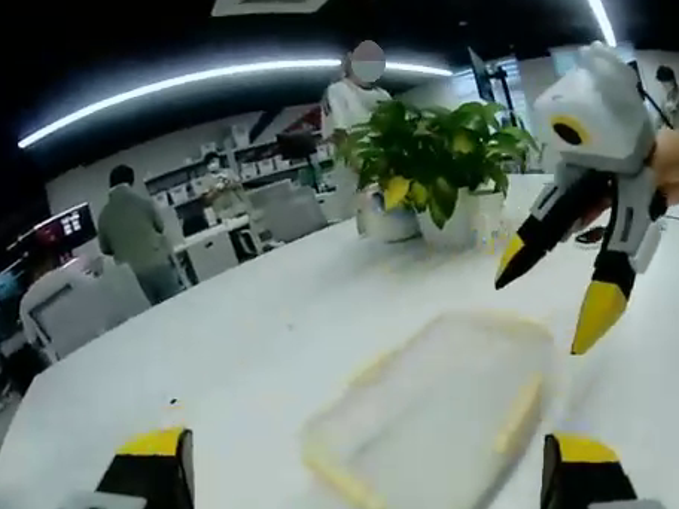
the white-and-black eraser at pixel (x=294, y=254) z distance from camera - not visible
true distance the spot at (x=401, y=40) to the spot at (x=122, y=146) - 492 cm
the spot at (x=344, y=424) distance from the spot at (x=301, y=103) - 645 cm
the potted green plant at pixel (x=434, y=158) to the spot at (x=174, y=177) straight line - 529 cm
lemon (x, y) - not visible
